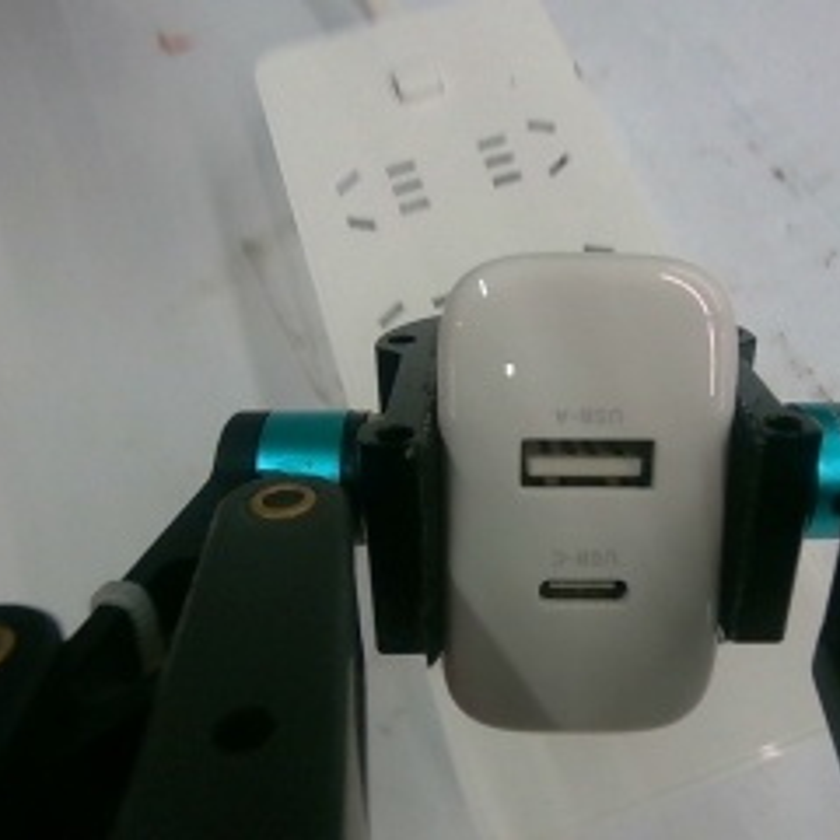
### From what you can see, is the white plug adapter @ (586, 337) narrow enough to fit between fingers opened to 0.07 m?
Yes.

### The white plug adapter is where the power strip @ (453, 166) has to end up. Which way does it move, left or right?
Right.

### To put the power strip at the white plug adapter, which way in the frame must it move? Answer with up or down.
Down.

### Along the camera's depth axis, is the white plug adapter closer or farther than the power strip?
Closer.

